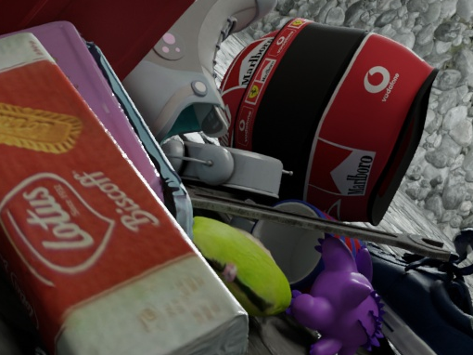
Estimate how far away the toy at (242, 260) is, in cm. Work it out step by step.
Edge pixels: (203, 216), (278, 314)
Actual span ≈ 8.9 cm
Span in pixels = √((278 − 203)² + (314 − 216)²) = 123 px
Focal length ≈ 850 px
Depth = focal length × actual span / span in pixels = 850 × 8.9 / 123 = 61.5 cm
